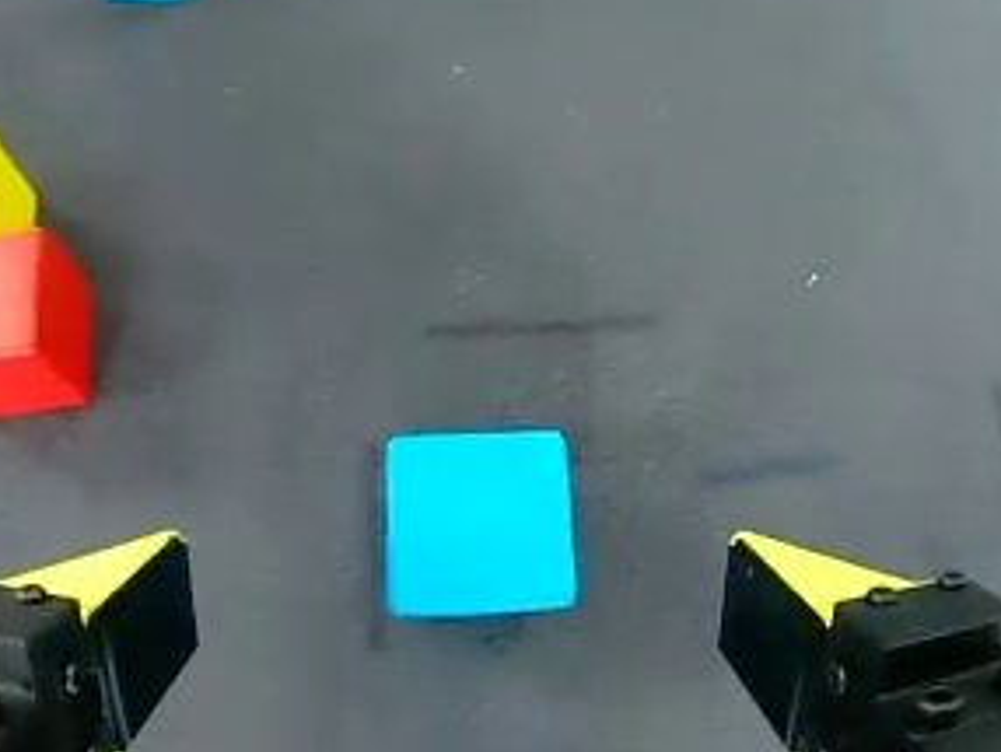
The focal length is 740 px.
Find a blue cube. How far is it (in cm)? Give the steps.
Location: (481, 515)
Edges: (383, 524), (575, 524)
Span in the image = 575 - 383 = 192 px
Real span ~ 3.1 cm
Depth = focal length * real span / span in the image = 740 * 3.1 / 192 = 11.9 cm
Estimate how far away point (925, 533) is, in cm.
14.7
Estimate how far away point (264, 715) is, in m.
0.122
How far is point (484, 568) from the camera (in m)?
0.112
